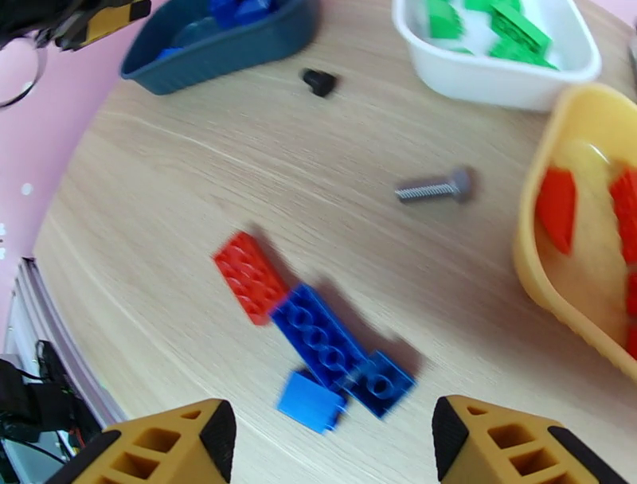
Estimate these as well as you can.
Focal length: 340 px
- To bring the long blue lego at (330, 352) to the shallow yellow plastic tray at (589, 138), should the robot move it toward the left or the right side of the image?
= right
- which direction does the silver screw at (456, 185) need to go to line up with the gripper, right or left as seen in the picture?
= left
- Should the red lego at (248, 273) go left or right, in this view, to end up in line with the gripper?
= right
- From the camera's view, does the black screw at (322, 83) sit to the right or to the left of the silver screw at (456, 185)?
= left
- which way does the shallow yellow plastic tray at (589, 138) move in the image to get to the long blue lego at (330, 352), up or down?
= down
